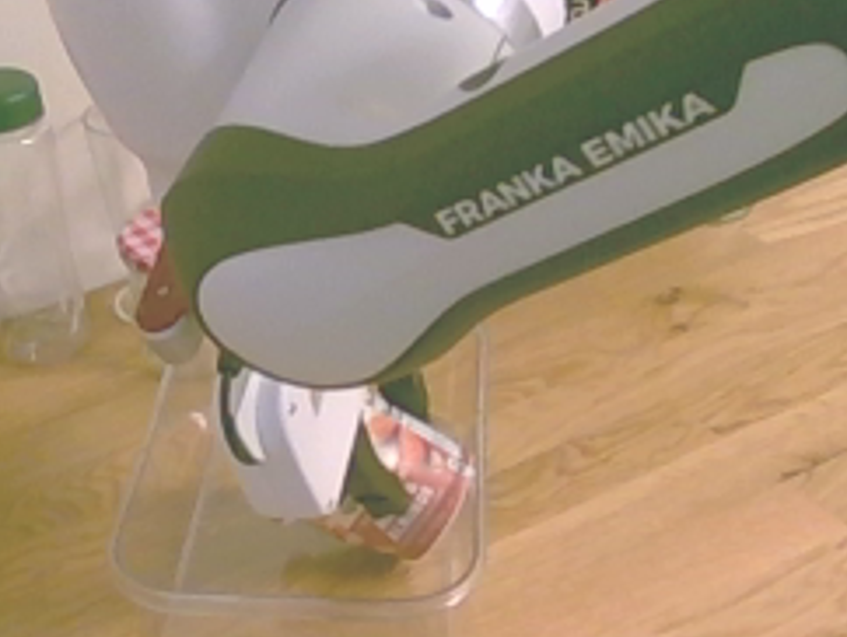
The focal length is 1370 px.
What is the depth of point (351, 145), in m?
0.39
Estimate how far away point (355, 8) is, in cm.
43.0
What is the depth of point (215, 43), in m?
0.47
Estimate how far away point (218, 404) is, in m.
0.56
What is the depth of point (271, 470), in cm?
57.5
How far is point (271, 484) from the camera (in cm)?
58.3
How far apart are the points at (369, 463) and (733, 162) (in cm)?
34.6
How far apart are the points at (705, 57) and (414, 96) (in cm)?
11.6
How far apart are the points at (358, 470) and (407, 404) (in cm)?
7.3
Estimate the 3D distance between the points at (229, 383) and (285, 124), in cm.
15.4
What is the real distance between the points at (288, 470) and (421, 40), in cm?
20.7
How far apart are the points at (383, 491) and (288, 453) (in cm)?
14.3
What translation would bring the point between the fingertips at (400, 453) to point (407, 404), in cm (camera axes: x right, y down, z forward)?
0.4, -2.6, 0.6
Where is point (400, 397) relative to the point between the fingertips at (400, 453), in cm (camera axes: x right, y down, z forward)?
0.0, -3.0, 0.2
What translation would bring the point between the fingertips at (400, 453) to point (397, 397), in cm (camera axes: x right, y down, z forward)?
-0.2, -3.0, 0.3
